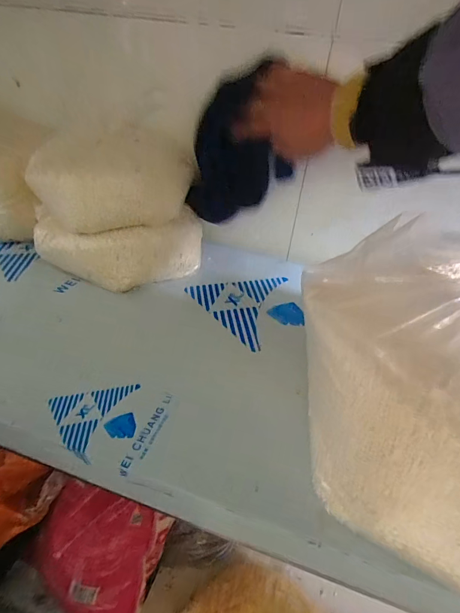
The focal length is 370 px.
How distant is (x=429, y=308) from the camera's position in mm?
218

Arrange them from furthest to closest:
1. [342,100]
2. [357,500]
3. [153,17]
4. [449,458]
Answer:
1. [153,17]
2. [342,100]
3. [357,500]
4. [449,458]

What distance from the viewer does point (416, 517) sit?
0.613 ft

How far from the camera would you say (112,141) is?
0.433 m

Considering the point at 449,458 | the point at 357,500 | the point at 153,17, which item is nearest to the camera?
the point at 449,458

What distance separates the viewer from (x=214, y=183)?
0.510 metres

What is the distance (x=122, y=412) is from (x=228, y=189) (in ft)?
1.136

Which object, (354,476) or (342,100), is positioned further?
(342,100)

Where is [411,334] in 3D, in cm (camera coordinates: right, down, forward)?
(10.1, 1.6, 20.4)

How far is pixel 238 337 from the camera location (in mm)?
375

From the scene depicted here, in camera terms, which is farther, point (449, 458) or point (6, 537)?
point (6, 537)

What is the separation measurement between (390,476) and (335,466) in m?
0.040

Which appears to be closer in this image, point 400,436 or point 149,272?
point 400,436

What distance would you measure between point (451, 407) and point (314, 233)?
385mm

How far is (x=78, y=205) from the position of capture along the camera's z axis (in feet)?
1.252

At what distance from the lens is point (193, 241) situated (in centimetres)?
47.6

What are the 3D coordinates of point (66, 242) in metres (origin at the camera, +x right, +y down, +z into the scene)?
(-0.186, -0.073, 0.417)

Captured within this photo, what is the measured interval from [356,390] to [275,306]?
228mm

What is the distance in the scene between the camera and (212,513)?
0.237 m

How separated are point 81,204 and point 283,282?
10.26 inches

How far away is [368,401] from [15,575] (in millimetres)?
685

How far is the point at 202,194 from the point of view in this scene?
1.700 feet

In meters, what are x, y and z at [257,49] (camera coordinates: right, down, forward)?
(0.033, -0.310, 0.443)
